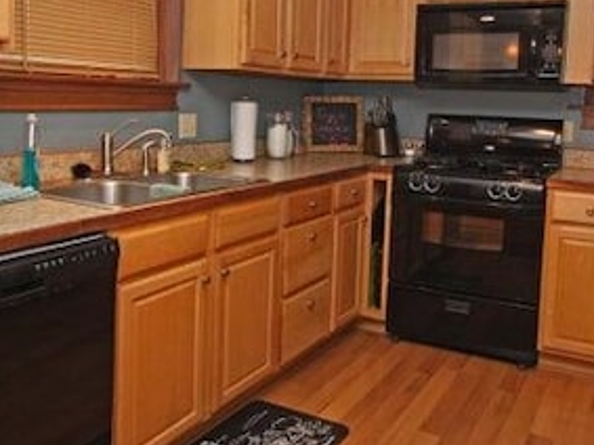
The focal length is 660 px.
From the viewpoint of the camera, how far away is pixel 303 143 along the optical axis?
4045 mm

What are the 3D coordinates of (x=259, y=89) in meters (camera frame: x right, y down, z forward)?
(-0.21, -0.76, 3.66)

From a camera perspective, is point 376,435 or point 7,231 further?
point 376,435

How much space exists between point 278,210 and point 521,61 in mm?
1536

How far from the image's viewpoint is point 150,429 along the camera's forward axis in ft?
7.30

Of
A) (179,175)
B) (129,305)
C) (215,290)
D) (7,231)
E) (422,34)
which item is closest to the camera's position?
(7,231)

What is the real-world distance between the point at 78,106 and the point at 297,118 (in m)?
1.67

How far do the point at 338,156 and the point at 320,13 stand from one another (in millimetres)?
825

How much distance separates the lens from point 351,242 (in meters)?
3.42

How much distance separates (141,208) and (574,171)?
7.74ft

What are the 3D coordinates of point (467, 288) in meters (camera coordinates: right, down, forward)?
(0.85, 0.32, 3.30)

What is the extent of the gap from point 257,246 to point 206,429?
27.8 inches

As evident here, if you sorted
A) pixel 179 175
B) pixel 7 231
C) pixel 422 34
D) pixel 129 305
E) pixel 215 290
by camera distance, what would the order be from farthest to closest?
pixel 422 34, pixel 179 175, pixel 215 290, pixel 129 305, pixel 7 231

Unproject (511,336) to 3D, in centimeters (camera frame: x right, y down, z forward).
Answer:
(105, 55, 322)

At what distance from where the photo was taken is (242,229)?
254 centimetres

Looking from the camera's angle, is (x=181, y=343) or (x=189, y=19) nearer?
(x=181, y=343)

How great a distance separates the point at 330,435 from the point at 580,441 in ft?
3.15

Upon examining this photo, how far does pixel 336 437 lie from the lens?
256 centimetres

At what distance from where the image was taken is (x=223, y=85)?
133 inches

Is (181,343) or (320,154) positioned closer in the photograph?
(181,343)

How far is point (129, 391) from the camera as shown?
2109mm

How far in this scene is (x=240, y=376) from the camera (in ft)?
8.71

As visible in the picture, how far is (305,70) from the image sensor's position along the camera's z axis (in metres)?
3.49
